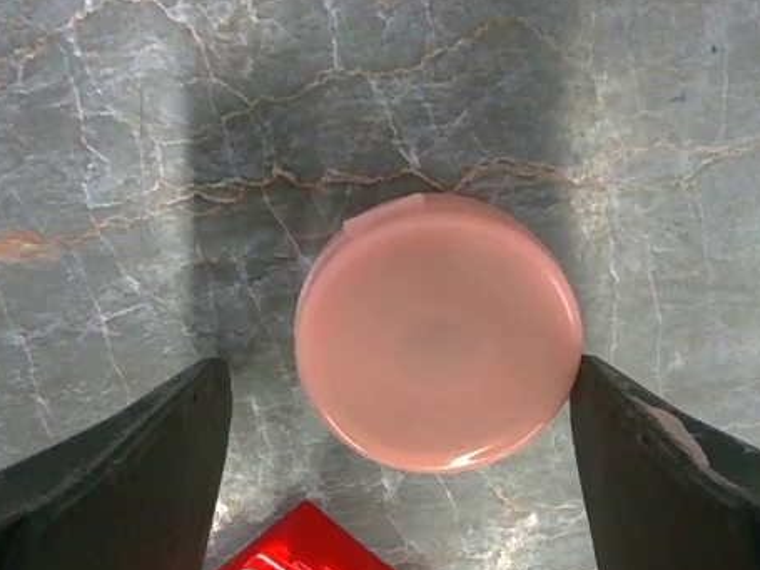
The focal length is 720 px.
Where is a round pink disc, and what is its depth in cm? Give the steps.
Location: (436, 310)
Edges: (296, 332), (582, 332)
Apparent span = 582 - 296 = 286 px
True span ≈ 5.3 cm
Depth = focal length * true span / apparent span = 720 * 5.3 / 286 = 13.3 cm
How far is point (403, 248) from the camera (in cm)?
12.8
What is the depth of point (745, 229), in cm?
14.5
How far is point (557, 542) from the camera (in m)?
0.173
